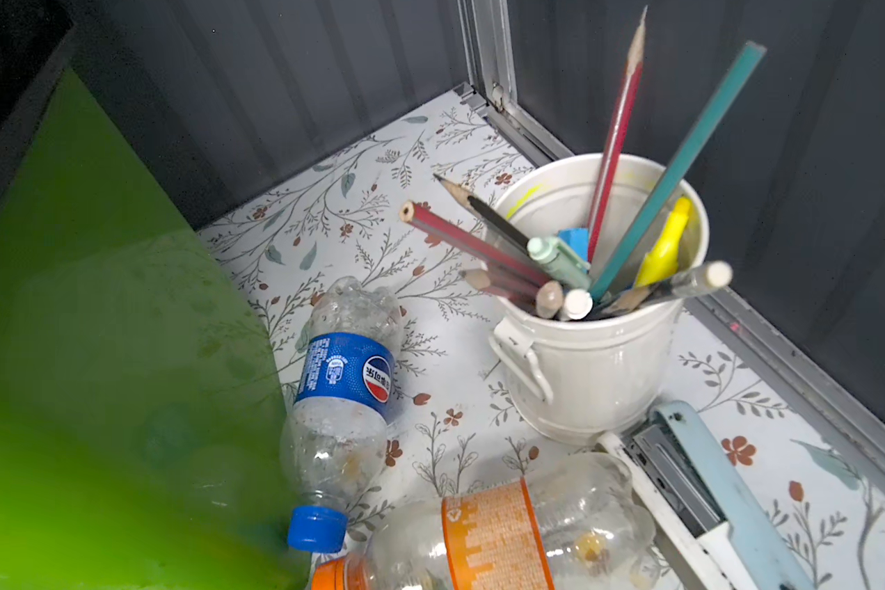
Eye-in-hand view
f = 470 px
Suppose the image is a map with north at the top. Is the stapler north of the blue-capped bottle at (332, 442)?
No.
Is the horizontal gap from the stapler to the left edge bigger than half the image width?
Yes.
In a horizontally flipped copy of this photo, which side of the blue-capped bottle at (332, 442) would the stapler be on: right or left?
Left.
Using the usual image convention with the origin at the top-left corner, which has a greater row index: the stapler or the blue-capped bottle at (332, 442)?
The stapler.
